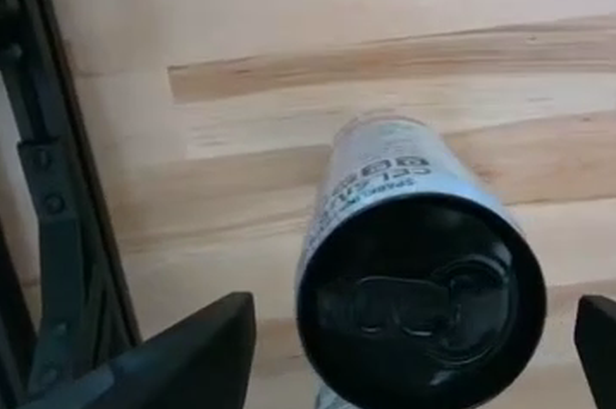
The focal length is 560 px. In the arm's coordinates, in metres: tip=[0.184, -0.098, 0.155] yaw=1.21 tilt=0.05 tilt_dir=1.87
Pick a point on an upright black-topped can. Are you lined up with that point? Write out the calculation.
Upright black-topped can: at (422, 305)
Where the gripper would land: (412, 296)
Offset right in the picture ≈ 0.002 m
Offset up in the picture ≈ -0.002 m
Picture right, in the arm's axes = (cos(yaw), sin(yaw)) = (cos(1.21), sin(1.21)) = (0.353, 0.936)
Picture up, in the arm's axes = (-sin(yaw), cos(yaw)) = (-0.936, 0.353)
Move = offset right × picture right + offset up × picture up = 0.002 × (0.353, 0.936) + (-0.002) × (-0.936, 0.353) = (0.003, 0.001) m
Target = tip + move = (0.184, -0.098) + (0.003, 0.001) = (0.187, -0.097) m
Length of the move = √(0.003² + 0.001²) = 0.003 m
Lined up (within 0.02 m)? 0.003 < 0.02, so yes
